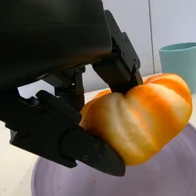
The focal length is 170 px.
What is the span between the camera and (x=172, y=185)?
172 mm

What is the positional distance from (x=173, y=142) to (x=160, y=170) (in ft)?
0.15

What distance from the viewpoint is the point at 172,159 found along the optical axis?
201mm

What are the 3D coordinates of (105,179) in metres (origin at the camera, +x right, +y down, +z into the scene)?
(0.009, 0.099, 0.205)

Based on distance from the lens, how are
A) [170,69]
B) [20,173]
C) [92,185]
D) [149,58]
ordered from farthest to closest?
[149,58] > [170,69] > [20,173] > [92,185]

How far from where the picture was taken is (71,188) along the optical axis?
0.20 meters

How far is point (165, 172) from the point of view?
0.19 m

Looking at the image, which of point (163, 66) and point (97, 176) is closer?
point (97, 176)

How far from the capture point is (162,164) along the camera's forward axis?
0.657 ft

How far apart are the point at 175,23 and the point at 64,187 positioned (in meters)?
0.47

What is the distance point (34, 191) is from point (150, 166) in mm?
130

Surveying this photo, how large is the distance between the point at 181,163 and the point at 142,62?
0.36m

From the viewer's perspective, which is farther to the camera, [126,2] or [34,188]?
[126,2]

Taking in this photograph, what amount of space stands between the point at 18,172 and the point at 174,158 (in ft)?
0.71

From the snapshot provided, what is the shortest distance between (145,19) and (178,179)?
40.0 centimetres

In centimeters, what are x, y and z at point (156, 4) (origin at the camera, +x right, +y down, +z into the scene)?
(15.2, -24.4, 42.0)

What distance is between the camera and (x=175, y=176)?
0.592 feet

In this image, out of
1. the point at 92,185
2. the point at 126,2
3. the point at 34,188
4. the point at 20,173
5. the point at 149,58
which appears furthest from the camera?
the point at 149,58

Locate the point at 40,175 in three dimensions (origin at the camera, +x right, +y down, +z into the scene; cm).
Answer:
(-6.7, 9.1, 20.4)

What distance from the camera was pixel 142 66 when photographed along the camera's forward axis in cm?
50.7

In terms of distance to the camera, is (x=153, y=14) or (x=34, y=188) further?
(x=153, y=14)

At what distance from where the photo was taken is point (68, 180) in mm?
213
